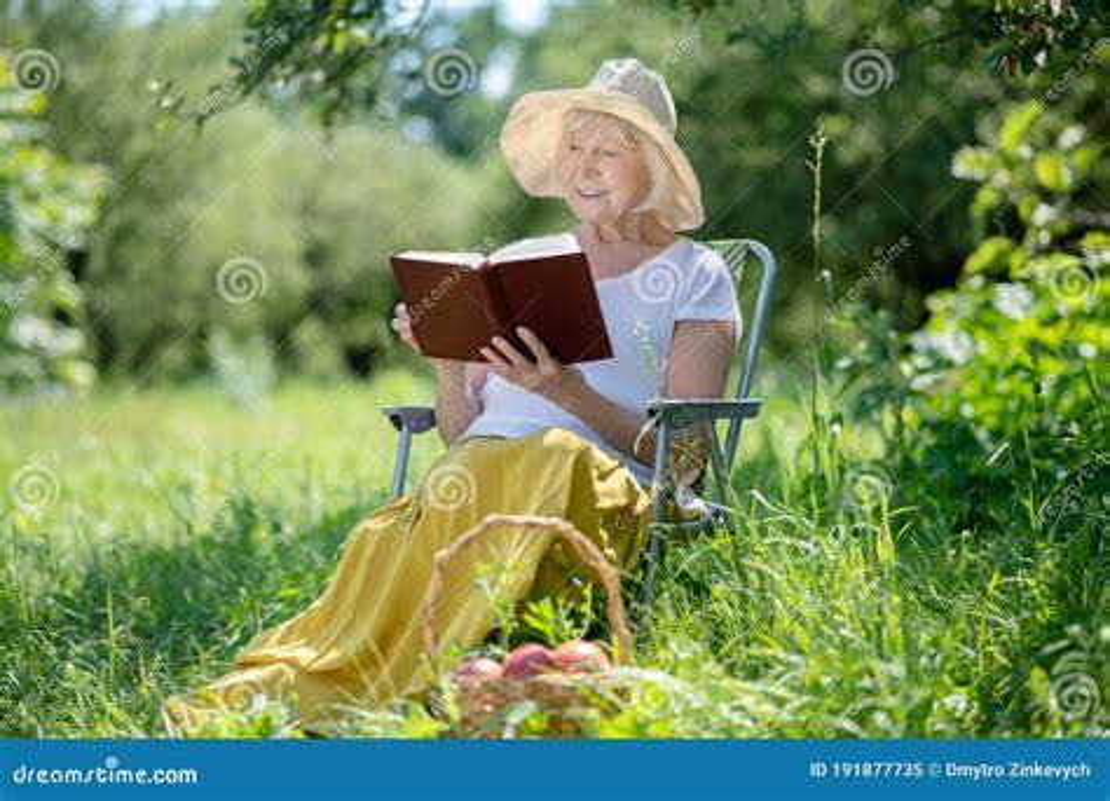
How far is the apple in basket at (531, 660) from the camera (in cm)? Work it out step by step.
Endpoints: (502, 666), (553, 654)
Real size: about 8.9 cm
Apparent size = sqrt((553 - 502)^2 + (666 - 654)^2) = 52 px
Focal length: about 1820 px
Depth = focal length * real size / apparent size = 1820 * 8.9 / 52 = 311.5 cm
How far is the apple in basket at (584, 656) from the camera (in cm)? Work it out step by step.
Endpoints: (552, 658), (608, 654)
Real size: about 9.5 cm
Apparent size = sqrt((608 - 552)^2 + (658 - 654)^2) = 56 px
Depth = focal length * real size / apparent size = 1820 * 9.5 / 56 = 308.8 cm
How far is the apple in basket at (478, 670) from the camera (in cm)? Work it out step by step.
Endpoints: (454, 673), (502, 667)
Real size: about 8.3 cm
Apparent size = sqrt((502 - 454)^2 + (673 - 667)^2) = 48 px
Depth = focal length * real size / apparent size = 1820 * 8.3 / 48 = 314.7 cm
